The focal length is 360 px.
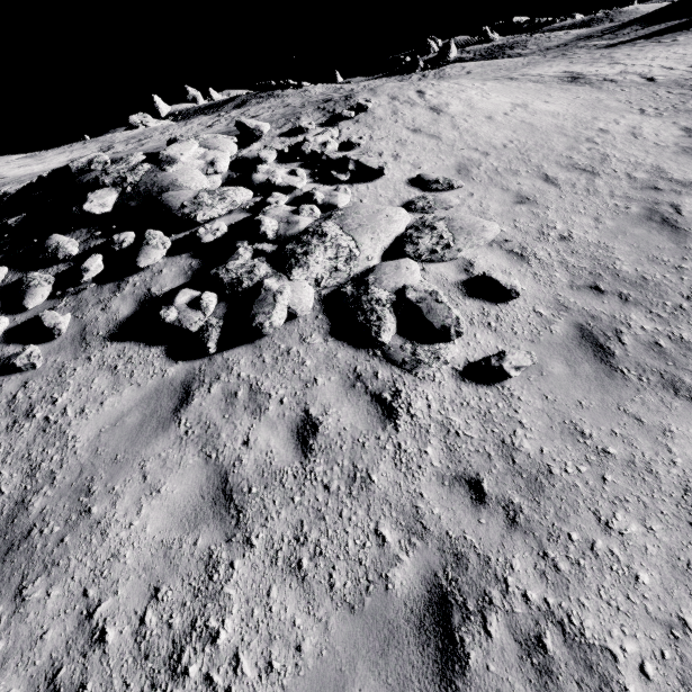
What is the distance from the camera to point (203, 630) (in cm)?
323

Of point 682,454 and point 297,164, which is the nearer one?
point 682,454

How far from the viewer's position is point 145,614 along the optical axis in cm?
335

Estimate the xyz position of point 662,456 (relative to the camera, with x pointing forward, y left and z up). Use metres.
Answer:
(3.79, -3.36, -1.17)

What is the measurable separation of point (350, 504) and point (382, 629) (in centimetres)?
112

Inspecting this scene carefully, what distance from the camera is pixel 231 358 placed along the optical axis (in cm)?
552

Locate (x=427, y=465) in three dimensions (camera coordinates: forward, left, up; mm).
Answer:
(4101, -929, -1367)

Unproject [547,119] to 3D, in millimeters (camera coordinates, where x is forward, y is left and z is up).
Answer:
(11393, -6351, 7120)

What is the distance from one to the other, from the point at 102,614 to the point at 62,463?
7.10 ft

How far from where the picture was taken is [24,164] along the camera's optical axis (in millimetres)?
19024

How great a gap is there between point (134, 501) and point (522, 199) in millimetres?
8927

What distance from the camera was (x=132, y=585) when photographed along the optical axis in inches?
139

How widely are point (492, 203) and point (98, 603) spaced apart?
9.10m

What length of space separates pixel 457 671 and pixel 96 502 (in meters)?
4.09

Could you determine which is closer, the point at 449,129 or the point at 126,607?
the point at 126,607

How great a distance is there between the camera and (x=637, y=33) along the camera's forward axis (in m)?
34.5

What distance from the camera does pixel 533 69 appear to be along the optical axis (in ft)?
86.8

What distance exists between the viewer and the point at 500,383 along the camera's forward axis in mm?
4793

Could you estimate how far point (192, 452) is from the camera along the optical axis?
4.49 metres

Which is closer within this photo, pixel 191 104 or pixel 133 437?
pixel 133 437

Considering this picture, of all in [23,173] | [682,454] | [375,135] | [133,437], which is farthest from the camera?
[23,173]

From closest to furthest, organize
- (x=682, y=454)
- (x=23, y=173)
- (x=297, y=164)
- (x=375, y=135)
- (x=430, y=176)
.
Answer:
(x=682, y=454) → (x=430, y=176) → (x=297, y=164) → (x=375, y=135) → (x=23, y=173)

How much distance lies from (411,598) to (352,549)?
0.68 meters
